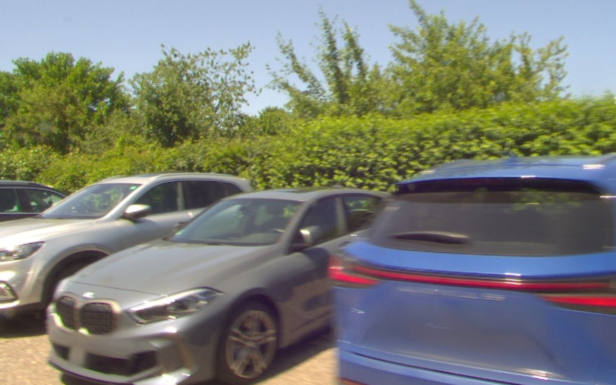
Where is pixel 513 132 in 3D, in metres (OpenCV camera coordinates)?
(3.08, -0.86, 7.48)

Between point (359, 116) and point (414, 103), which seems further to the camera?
point (414, 103)

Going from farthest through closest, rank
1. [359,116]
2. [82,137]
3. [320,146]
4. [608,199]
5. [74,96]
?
[74,96]
[82,137]
[359,116]
[320,146]
[608,199]

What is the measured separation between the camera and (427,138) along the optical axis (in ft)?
28.7

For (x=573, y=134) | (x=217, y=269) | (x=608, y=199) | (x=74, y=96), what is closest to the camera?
(x=608, y=199)

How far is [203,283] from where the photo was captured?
3898mm

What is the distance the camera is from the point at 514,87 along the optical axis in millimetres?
12274

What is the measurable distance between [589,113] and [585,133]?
1.07 feet

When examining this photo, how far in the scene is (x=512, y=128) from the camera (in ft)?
25.0

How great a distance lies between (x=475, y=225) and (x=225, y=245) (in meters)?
2.99

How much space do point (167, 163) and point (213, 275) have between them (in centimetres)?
942

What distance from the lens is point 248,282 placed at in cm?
411

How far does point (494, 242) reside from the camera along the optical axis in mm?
2627

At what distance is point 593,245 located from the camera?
1999 millimetres

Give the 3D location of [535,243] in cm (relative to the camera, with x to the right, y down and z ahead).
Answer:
(111, 24, 242)

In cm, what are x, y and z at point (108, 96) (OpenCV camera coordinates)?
(-1382, -643, 3828)

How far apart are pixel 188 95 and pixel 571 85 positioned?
16942mm

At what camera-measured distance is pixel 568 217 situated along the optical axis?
216 cm

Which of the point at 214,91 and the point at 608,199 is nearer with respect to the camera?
the point at 608,199

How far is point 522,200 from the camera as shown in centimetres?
234

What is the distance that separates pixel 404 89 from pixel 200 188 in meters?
5.41

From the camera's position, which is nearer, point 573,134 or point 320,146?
point 573,134

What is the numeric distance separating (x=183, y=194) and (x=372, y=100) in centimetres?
557
